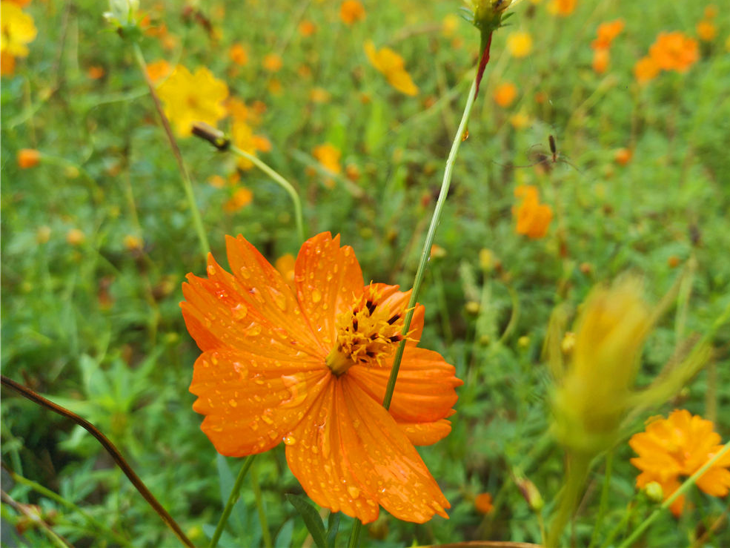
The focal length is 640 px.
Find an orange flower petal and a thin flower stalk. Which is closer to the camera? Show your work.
Orange flower petal: pixel (362, 460), depth ≈ 10.7 cm
Thin flower stalk: pixel (175, 153), depth ≈ 14.3 cm
Compare the depths: 10.7 < 14.3
Closer to the camera: orange flower petal
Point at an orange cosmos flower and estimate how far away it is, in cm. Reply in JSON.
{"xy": [319, 377], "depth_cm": 11.2}
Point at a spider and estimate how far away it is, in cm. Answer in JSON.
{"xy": [546, 156], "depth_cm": 14.4}
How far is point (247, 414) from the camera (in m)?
0.10
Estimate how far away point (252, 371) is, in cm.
10.4
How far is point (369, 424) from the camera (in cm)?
11.2
